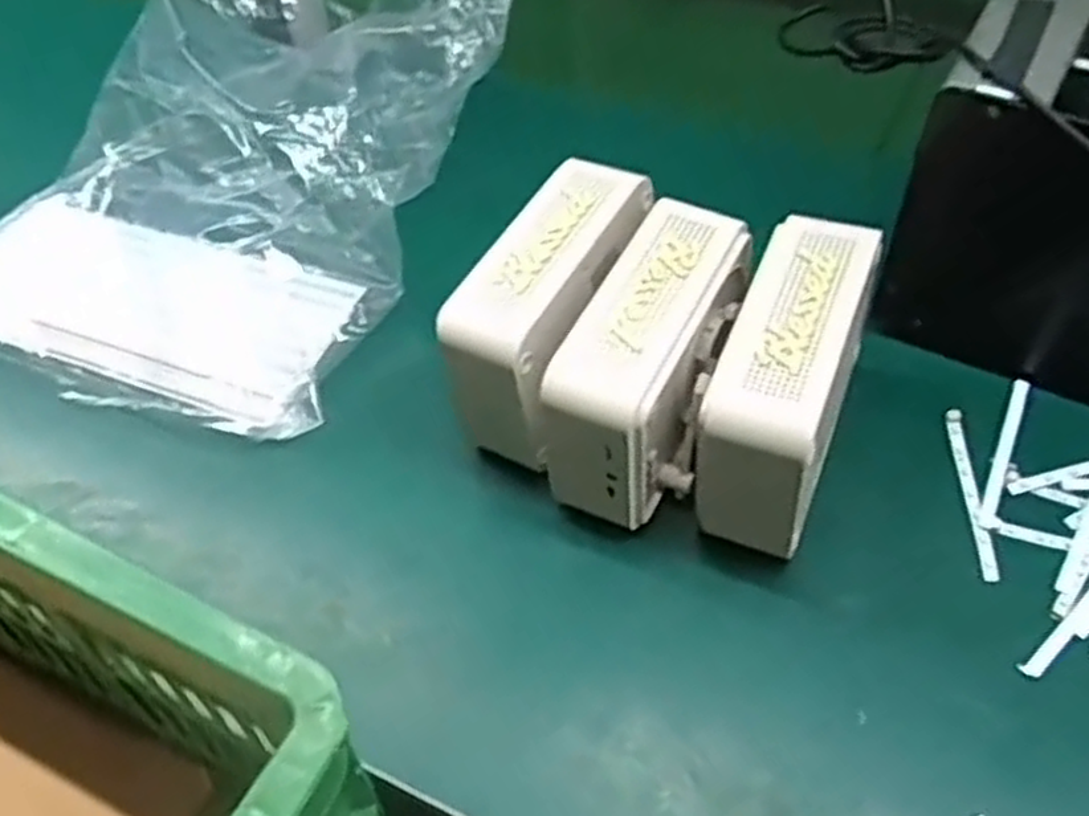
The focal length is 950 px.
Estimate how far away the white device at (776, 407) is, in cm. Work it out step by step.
Edges: (829, 222), (728, 541)
True size: about 14.7 cm
Apparent size = sqrt((829 - 728)^2 + (541 - 222)^2) = 335 px
Distance = focal length * true size / apparent size = 950 * 14.7 / 335 = 41.7 cm
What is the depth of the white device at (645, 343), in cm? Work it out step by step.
Edges: (698, 207), (576, 509)
True size: about 14.6 cm
Apparent size = sqrt((698 - 576)^2 + (509 - 207)^2) = 326 px
Distance = focal length * true size / apparent size = 950 * 14.6 / 326 = 42.5 cm
